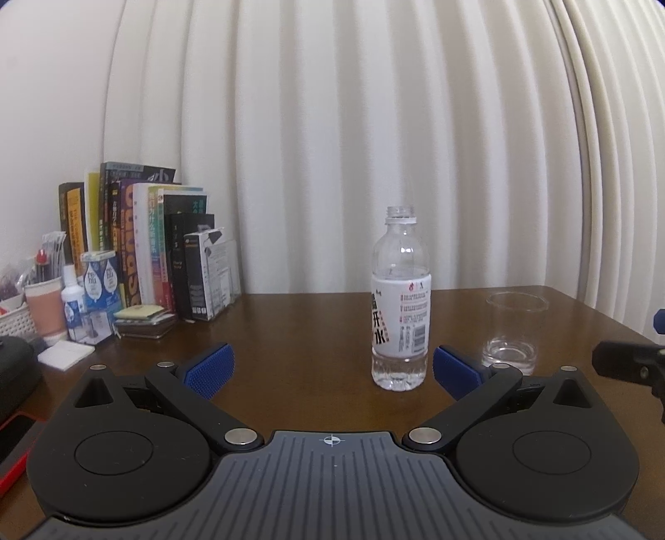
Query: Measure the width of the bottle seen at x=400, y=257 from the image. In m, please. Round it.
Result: 0.05 meters
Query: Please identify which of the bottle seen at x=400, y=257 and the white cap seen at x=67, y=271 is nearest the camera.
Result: the bottle
